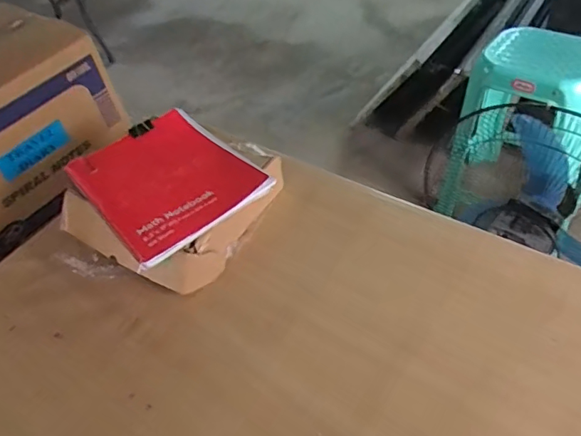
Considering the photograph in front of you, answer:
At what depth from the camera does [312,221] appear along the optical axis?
787 millimetres

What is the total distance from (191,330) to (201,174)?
24.8 centimetres

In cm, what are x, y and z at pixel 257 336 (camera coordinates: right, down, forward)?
(-4.2, 15.2, 65.6)

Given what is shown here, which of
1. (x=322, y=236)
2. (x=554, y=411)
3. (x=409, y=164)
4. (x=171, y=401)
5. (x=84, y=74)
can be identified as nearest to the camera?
(x=554, y=411)

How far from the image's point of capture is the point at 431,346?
63.3cm

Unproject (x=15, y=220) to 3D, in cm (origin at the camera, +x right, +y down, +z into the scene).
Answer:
(-55.4, 0.5, 103.2)

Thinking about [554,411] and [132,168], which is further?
[132,168]

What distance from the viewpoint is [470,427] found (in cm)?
56.1

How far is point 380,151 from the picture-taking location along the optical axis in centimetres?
248.3

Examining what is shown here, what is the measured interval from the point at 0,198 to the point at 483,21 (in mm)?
2376

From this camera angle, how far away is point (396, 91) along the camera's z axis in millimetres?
2314

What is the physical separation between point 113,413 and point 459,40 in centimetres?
227.7

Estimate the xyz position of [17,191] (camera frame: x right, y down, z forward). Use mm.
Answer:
(-535, -52, 1004)

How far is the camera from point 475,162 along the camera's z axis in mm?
1910

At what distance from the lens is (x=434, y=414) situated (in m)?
0.573

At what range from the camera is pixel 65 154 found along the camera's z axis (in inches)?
41.28

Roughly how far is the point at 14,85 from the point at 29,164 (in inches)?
6.17

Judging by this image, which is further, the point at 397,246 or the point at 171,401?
the point at 397,246

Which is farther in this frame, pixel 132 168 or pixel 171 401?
pixel 132 168

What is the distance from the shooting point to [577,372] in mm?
579

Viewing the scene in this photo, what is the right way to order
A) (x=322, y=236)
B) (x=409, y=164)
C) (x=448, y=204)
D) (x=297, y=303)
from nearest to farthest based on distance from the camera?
(x=297, y=303)
(x=322, y=236)
(x=448, y=204)
(x=409, y=164)

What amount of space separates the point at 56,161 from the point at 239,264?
21.10 inches

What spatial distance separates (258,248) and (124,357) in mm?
238
